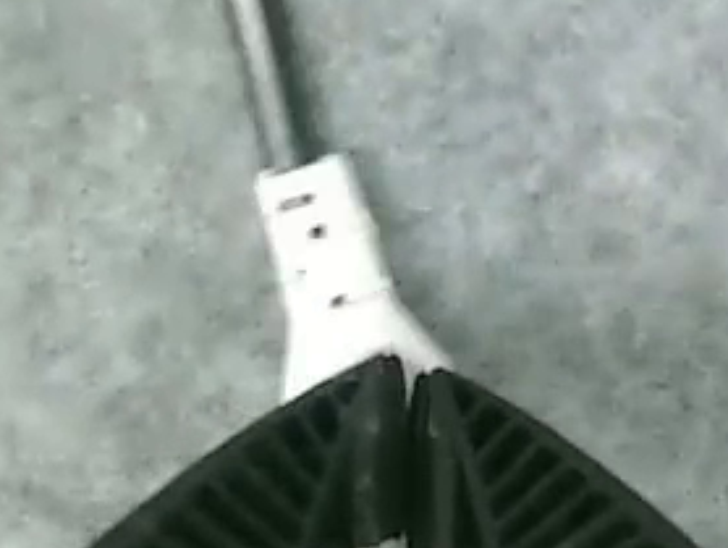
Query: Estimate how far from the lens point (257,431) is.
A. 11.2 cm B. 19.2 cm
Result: A. 11.2 cm
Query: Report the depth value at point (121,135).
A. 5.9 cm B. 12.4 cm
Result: B. 12.4 cm
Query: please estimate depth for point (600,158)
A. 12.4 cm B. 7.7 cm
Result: A. 12.4 cm
